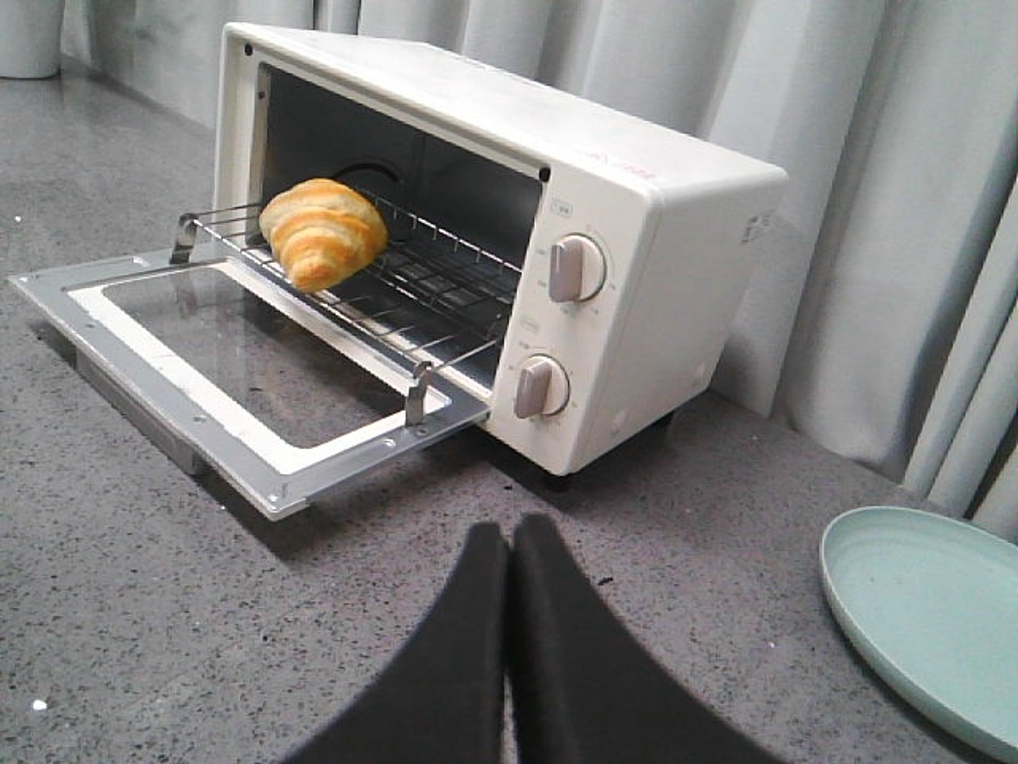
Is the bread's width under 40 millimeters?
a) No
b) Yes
a) No
